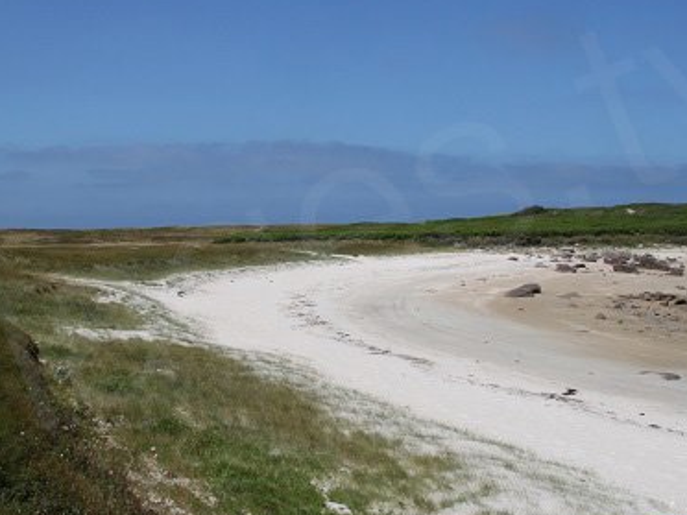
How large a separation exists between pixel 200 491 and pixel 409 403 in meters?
10.5

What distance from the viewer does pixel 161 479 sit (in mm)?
14012

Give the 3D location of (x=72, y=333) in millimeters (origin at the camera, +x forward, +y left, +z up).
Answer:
(27389, 8966, -2514)

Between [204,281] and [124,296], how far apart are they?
1491cm

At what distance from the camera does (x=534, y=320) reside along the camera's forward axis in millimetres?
41743

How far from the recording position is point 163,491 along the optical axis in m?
13.3

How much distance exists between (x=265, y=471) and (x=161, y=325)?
764 inches

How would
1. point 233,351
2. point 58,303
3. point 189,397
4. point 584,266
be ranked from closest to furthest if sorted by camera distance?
point 189,397
point 233,351
point 58,303
point 584,266

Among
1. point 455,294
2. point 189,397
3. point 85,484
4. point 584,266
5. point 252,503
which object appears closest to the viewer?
point 85,484

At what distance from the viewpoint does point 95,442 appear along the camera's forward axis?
14.7 metres

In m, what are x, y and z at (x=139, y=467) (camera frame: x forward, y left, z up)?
(14.22, 3.51, -3.62)

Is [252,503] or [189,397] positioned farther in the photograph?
[189,397]

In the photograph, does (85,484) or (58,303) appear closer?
(85,484)

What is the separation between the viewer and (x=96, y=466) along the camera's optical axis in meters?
12.9

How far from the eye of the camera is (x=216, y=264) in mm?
66166

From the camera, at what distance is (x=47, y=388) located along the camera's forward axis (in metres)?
16.5

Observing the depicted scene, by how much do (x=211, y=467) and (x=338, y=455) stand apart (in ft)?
9.78

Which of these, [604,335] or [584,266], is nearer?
[604,335]

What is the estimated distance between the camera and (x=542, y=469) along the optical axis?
17185 millimetres

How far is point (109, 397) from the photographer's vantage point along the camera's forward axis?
732 inches

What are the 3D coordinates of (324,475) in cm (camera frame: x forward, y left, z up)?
(1571, 37, -414)

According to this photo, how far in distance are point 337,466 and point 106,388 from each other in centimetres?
639

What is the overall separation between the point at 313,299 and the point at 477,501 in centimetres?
3525
